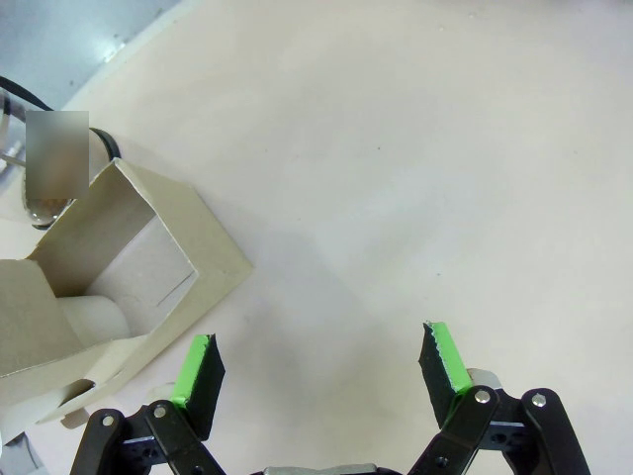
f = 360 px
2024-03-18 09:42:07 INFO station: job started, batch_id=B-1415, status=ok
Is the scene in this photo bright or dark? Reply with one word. Bright
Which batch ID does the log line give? The batch ID in the log line is B-1415.
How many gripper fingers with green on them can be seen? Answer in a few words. Two gripper fingers
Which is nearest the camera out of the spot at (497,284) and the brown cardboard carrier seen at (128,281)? the spot at (497,284)
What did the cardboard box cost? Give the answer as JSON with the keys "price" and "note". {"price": null, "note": "The photo can't show what the box cost."}
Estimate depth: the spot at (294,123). approximately 25.3 cm
